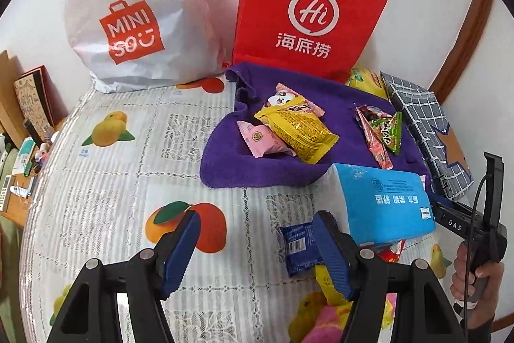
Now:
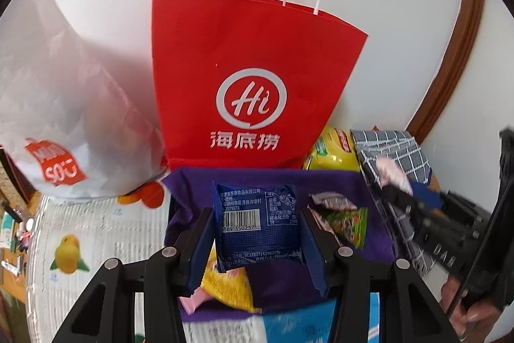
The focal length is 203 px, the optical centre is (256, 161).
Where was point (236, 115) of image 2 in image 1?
[301, 22]
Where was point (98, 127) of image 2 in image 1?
[192, 4]
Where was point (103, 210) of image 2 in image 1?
[160, 93]
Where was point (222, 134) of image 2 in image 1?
[287, 37]
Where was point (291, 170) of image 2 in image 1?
[336, 82]
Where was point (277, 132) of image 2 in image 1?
[329, 43]
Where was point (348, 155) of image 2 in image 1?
[379, 88]
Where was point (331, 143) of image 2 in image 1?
[366, 75]
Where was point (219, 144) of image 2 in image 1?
[283, 45]
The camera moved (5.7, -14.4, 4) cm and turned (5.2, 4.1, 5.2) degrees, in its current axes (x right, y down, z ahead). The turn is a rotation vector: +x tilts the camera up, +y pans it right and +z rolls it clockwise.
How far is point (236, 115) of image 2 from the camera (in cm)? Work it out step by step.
Same point in image 1: (301, 22)
Lens distortion: too large to triangulate
Depth by eye ≈ 24.3 cm
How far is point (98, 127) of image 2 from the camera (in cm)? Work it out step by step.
Same point in image 1: (192, 4)
Lens distortion: too large to triangulate
Depth by eye ≈ 17.2 cm
